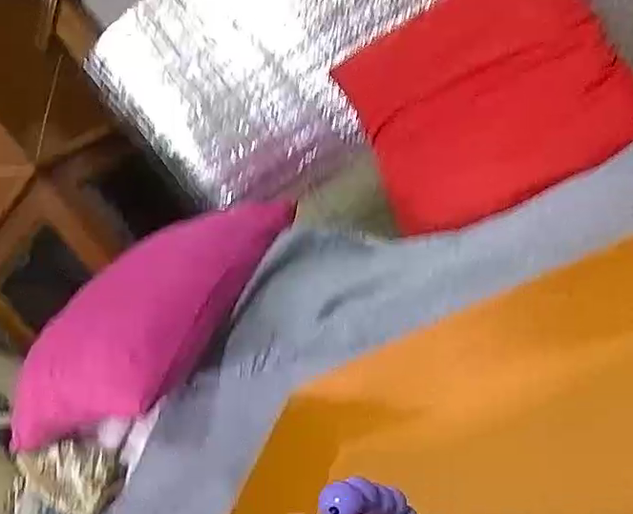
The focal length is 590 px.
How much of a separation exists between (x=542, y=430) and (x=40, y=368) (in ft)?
2.00

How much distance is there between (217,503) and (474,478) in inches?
10.25

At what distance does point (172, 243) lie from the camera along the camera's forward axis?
0.75 meters

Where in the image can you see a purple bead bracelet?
(362, 505)

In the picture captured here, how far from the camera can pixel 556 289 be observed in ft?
1.07

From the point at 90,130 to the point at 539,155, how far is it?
0.84m

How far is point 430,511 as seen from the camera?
304 mm

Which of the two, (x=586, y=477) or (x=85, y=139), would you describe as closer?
(x=586, y=477)

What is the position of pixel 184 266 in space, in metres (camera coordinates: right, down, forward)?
(-0.157, 0.009, 0.692)

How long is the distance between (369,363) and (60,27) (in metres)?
1.11

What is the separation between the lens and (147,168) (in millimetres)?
1157

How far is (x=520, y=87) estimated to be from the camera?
73.3 centimetres

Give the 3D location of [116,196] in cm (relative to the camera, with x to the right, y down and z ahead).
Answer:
(-40.5, -13.5, 115.7)

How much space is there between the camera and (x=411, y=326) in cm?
53.7

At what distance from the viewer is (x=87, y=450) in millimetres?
729

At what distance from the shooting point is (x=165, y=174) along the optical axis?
114.5 centimetres

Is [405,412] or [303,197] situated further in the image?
[303,197]
